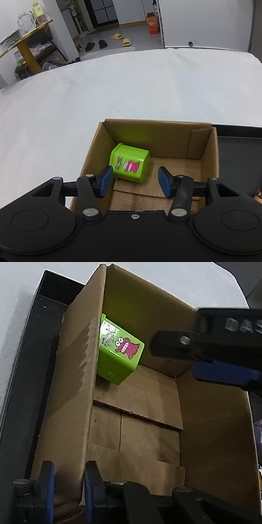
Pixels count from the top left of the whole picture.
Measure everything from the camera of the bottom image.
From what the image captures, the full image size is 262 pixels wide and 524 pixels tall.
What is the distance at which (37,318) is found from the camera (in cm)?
29.8

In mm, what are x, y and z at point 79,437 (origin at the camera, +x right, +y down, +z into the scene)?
(-26, 22, 152)

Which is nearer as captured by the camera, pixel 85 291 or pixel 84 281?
pixel 85 291

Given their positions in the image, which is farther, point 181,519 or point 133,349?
point 133,349

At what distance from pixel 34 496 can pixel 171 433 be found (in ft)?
0.736

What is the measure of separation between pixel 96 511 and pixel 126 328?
223mm

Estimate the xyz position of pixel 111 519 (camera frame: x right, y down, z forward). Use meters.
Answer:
(-0.005, 0.043, 0.097)

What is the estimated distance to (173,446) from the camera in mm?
304

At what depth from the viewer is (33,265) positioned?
0.344m

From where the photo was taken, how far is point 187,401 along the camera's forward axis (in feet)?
1.063

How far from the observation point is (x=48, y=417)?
8.38 inches

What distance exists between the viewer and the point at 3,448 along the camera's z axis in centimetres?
21.5

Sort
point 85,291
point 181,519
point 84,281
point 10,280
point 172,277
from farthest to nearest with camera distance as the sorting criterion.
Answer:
point 172,277
point 84,281
point 10,280
point 85,291
point 181,519

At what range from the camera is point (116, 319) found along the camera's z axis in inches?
11.24

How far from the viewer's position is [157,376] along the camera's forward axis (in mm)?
338

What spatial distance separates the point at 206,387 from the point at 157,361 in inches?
2.48

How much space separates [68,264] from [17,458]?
279 millimetres

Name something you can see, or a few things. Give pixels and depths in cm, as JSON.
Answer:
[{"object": "tin", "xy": [118, 356], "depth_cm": 25.5}]
